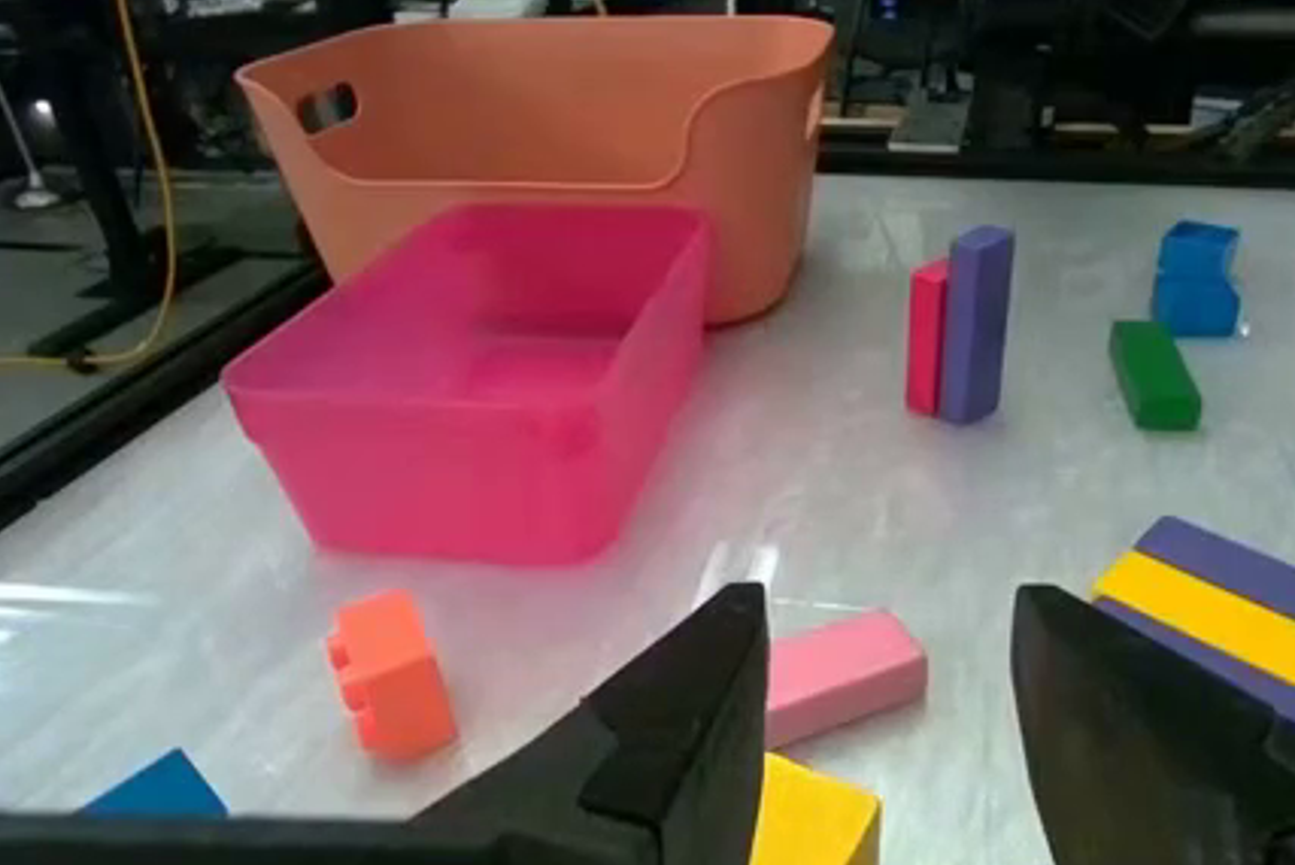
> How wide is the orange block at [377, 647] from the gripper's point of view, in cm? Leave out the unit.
2.3
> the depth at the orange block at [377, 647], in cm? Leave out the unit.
25.4
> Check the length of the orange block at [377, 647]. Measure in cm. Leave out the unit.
4.3
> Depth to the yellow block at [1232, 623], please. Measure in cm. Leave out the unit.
27.8
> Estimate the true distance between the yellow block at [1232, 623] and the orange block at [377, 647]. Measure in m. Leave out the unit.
0.235
